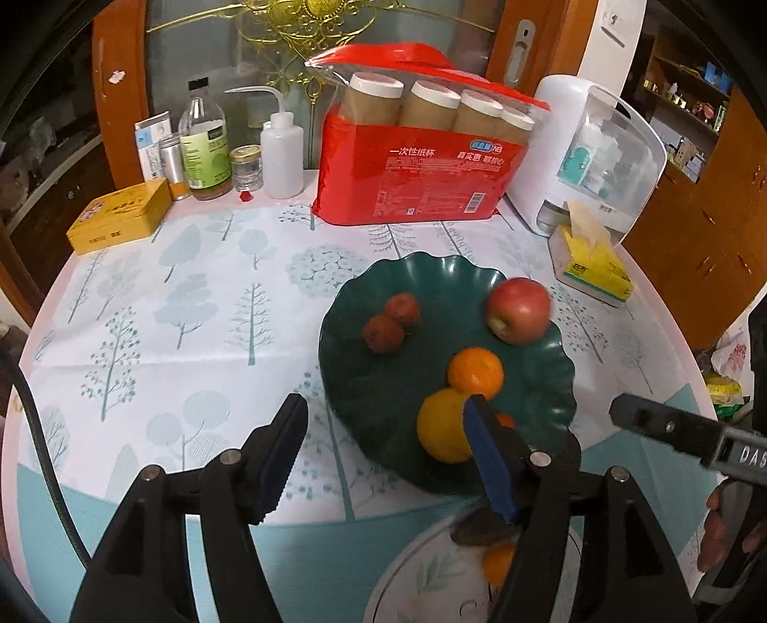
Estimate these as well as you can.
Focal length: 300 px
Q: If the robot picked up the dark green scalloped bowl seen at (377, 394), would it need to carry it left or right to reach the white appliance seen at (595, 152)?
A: Right
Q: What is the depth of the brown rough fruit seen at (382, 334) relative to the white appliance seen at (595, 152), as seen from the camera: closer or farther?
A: Closer
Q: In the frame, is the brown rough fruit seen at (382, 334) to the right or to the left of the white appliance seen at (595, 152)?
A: Left
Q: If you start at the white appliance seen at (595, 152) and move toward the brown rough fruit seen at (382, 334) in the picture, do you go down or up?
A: Down
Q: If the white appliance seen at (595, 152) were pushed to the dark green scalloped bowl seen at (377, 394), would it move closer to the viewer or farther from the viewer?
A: Closer
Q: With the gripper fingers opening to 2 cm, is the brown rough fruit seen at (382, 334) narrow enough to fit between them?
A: No
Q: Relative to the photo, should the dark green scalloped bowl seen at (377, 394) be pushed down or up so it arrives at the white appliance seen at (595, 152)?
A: Up
